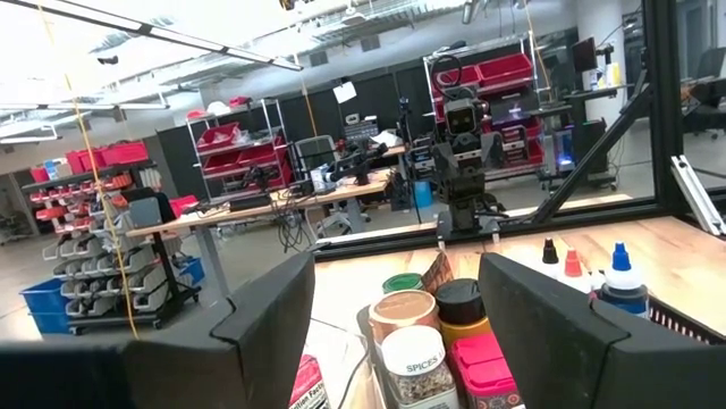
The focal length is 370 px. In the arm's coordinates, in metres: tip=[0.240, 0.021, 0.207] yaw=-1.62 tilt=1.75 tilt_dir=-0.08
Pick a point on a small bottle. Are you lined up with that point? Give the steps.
Small bottle: at (624, 293)
Where the gripper would land, going straight down: below the image
Error right in the image ≈ 0.197 m
Error up in the image ≈ 0.200 m
Image right, in the arm's axes = (cos(yaw), sin(yaw)) = (cos(-1.62), sin(-1.62)) = (-0.049, -0.999)
Image up, in the arm's axes = (-sin(yaw), cos(yaw)) = (0.999, -0.049)
Move = error right × image right + error up × image up = 0.197 × (-0.049, -0.999) + 0.200 × (0.999, -0.049) = (0.190, -0.207) m
Target = tip + move = (0.240, 0.021) + (0.190, -0.207) = (0.430, -0.186) m
Length of the move = √(0.190² + (-0.207)²) = 0.281 m
Lined up (within 0.02 m)? 0.281 ≥ 0.02, so no
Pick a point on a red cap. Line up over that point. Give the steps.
Red cap: at (573, 268)
Where the gripper would land, going straight down: below the image
Error right in the image ≈ 0.163 m
Error up in the image ≈ 0.215 m
Image right, in the arm's axes = (cos(yaw), sin(yaw)) = (cos(-1.62), sin(-1.62)) = (-0.049, -0.999)
Image up, in the arm's axes = (-sin(yaw), cos(yaw)) = (0.999, -0.049)
Move = error right × image right + error up × image up = 0.163 × (-0.049, -0.999) + 0.215 × (0.999, -0.049) = (0.207, -0.173) m
Target = tip + move = (0.240, 0.021) + (0.207, -0.173) = (0.447, -0.152) m
Length of the move = √(0.207² + (-0.173)²) = 0.270 m
Lined up before moving (within 0.02 m)? 0.270 ≥ 0.02, so no
